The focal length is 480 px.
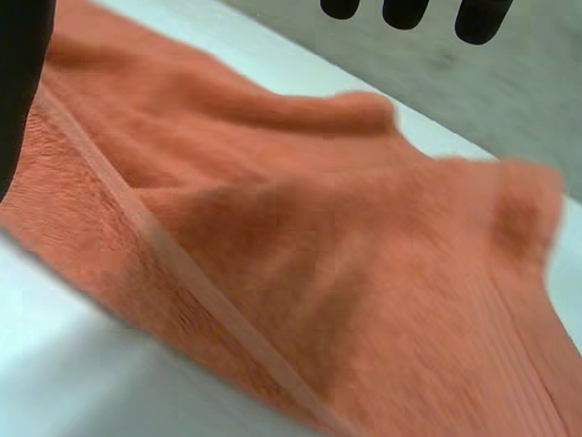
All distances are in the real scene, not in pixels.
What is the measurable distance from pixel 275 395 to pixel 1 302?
113 mm

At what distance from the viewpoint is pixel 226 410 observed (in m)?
0.185

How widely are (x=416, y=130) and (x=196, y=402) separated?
470mm

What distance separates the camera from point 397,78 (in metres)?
0.645

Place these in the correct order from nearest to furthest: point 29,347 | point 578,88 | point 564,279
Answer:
point 29,347 → point 564,279 → point 578,88

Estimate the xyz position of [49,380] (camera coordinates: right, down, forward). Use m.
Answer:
(-0.084, 0.056, 0.164)

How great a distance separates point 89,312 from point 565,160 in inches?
23.35

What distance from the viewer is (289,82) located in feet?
1.684

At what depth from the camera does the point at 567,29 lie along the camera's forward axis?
0.550 m

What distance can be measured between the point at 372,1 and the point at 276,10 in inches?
5.46

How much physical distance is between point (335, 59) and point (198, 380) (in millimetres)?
566

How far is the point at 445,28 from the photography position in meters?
0.598

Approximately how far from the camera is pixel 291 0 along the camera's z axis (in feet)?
2.169

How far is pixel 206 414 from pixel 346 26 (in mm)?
580

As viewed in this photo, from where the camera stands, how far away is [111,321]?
191 millimetres

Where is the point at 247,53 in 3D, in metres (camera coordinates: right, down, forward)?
(-0.050, -0.190, 0.542)

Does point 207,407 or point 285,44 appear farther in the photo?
point 285,44

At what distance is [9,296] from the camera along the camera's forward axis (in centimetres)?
18.0

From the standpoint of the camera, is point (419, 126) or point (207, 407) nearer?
point (207, 407)

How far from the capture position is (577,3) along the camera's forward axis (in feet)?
1.761

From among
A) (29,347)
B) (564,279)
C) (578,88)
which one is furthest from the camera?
(578,88)

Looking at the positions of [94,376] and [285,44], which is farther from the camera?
[285,44]

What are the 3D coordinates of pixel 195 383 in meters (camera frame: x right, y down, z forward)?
(-0.037, 0.064, 0.188)
